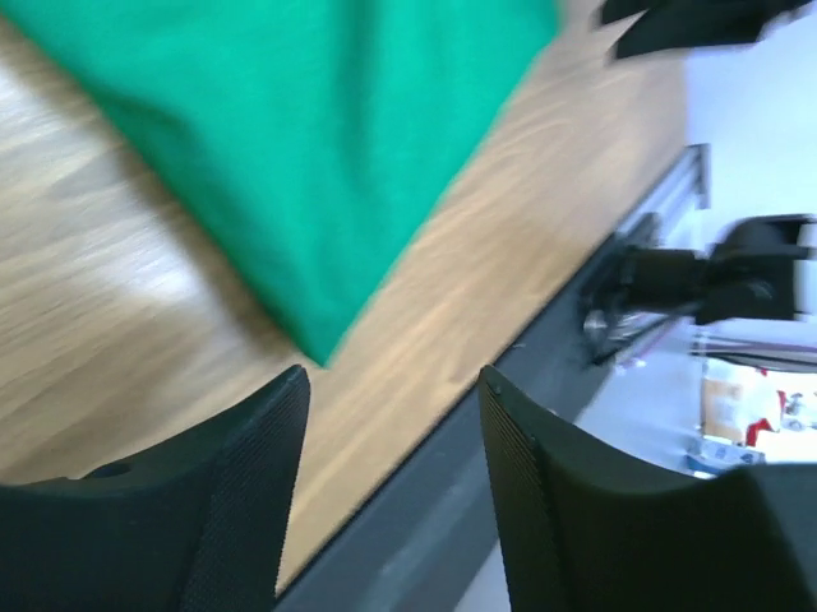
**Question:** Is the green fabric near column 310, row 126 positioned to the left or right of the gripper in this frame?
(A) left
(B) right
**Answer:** A

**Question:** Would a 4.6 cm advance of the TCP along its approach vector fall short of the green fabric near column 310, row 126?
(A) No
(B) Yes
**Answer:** B

